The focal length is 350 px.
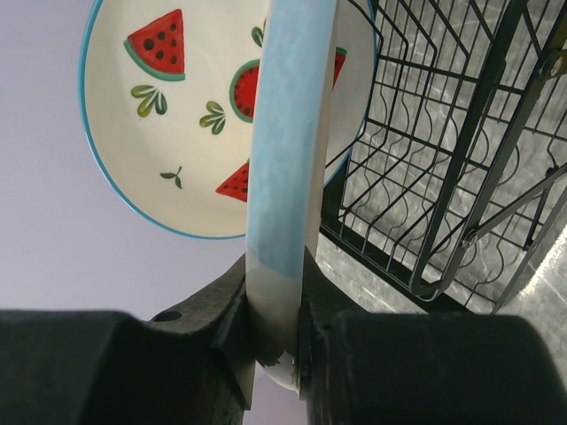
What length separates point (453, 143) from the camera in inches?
16.87

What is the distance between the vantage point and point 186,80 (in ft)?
0.66

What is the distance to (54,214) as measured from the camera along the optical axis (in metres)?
0.41

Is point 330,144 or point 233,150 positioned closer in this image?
point 233,150

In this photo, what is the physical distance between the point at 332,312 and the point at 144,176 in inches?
6.63

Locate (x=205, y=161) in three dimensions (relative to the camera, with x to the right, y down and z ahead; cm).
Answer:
(-5.8, -3.3, 23.5)

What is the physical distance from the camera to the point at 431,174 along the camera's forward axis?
45.6 centimetres

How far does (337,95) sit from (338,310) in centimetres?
22.3

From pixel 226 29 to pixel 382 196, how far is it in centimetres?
39.1

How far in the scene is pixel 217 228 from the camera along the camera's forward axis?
256mm

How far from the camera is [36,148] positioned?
0.37 meters

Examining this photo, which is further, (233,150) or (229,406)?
(233,150)

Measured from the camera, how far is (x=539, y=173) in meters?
0.37

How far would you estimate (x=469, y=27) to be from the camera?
37.3 cm

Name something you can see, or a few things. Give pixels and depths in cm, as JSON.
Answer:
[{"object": "cream-and-blue plate", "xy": [287, 159], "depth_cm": 7.9}, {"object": "watermelon plate", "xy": [177, 133], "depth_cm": 21.4}]

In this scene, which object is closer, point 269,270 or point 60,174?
point 269,270

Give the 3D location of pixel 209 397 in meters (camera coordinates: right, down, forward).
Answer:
(-0.015, 0.034, 0.063)

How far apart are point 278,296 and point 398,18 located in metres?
0.45
